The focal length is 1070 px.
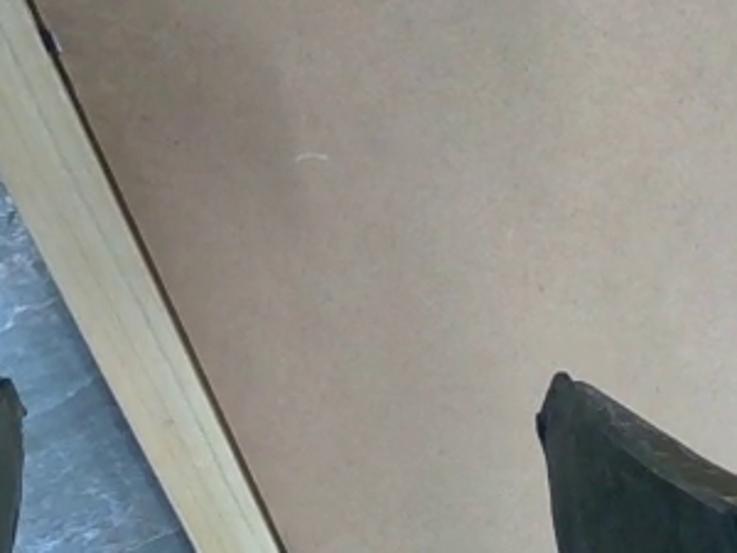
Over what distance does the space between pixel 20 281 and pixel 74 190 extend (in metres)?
0.023

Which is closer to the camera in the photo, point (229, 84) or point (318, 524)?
point (229, 84)

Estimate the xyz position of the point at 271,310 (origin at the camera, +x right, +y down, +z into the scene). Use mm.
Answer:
(-19, 7, 209)

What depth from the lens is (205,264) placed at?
0.200 metres

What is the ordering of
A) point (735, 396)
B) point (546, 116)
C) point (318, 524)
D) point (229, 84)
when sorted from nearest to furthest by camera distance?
point (229, 84) → point (546, 116) → point (318, 524) → point (735, 396)

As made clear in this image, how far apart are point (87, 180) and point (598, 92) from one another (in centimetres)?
10.0

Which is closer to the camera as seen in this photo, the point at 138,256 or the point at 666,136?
the point at 138,256

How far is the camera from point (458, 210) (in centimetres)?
21.5

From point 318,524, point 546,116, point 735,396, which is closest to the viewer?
point 546,116

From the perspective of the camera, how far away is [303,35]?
18.6 cm

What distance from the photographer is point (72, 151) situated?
18.0cm

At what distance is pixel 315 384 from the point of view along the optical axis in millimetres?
221

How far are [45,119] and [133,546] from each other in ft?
0.330

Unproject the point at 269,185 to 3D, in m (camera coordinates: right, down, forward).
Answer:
(-0.019, -0.017, 0.198)

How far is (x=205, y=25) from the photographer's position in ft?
0.589

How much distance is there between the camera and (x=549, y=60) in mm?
205

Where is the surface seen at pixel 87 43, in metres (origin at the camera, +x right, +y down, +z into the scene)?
(-0.047, -0.039, 0.174)

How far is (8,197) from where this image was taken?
0.185 m

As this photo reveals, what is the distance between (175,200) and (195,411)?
0.146 feet

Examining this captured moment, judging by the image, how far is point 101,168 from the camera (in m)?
0.184

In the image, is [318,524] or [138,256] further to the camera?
[318,524]

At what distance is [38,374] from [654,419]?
144 mm

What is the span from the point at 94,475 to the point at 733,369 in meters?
0.150
